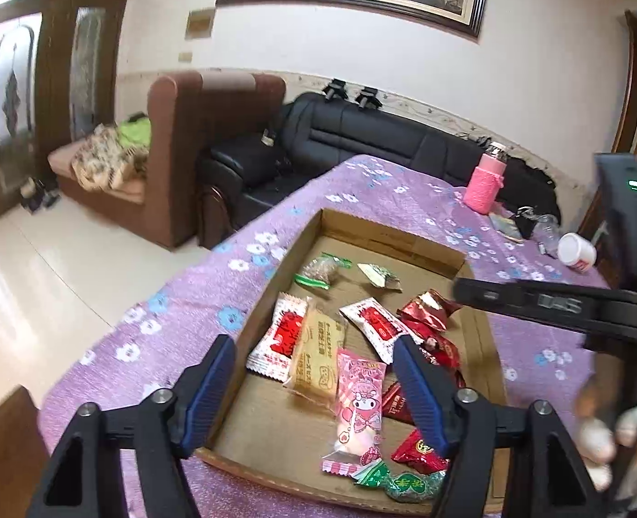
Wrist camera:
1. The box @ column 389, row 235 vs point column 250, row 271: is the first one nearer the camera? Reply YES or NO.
NO
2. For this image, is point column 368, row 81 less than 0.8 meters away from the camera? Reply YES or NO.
NO
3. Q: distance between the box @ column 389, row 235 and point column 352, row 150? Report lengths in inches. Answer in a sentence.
The distance from the box @ column 389, row 235 to point column 352, row 150 is 52.0 inches.
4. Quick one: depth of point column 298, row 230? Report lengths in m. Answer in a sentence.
The distance between the lens and point column 298, row 230 is 0.351 meters.
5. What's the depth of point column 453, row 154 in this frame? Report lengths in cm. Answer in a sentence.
The z-distance from the camera to point column 453, row 154 is 138.8 centimeters.
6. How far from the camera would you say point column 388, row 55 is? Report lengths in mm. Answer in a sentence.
From the viewpoint of this photo, point column 388, row 55 is 1399 millimeters away.
